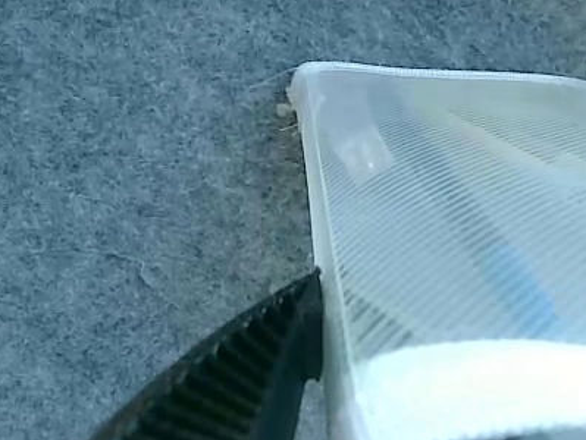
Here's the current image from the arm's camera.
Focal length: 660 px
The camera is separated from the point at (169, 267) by 26.7 centimeters.
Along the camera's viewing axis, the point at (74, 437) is 26.5 centimeters out.
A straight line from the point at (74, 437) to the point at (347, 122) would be 16.0 centimeters long.
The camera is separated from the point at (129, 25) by 27.0 centimeters.
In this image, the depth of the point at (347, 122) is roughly 23.2 centimeters.
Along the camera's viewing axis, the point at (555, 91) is 26.1 centimeters out.
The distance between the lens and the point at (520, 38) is 26.9 centimeters.
